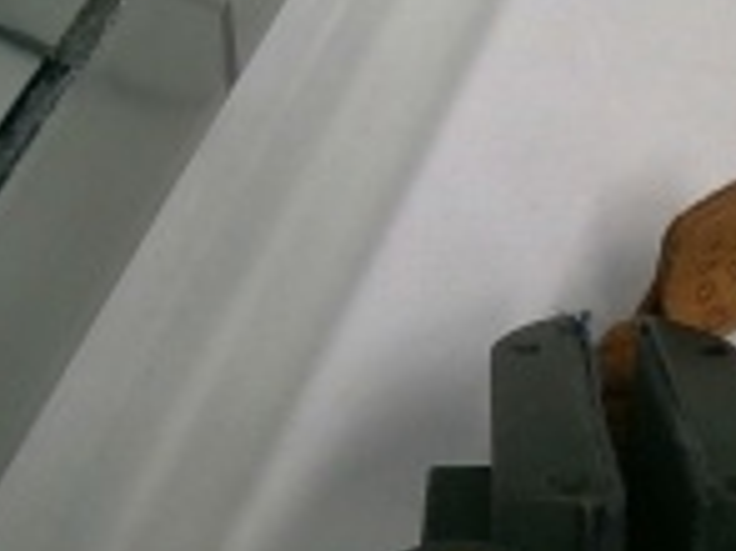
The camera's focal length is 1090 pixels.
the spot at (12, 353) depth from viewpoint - 91 mm.
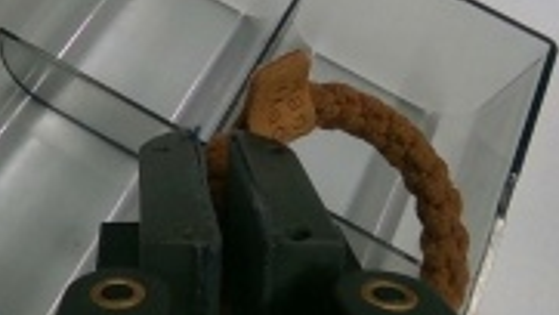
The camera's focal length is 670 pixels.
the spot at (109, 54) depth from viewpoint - 187 mm.
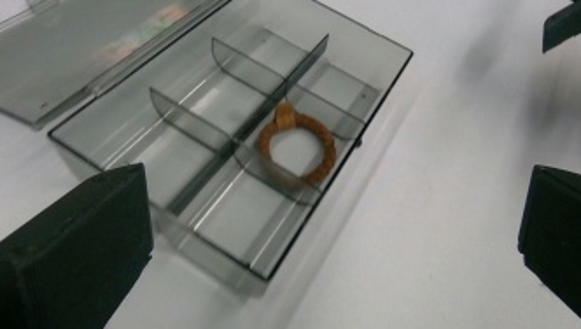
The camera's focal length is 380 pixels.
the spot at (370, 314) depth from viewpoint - 198 mm.
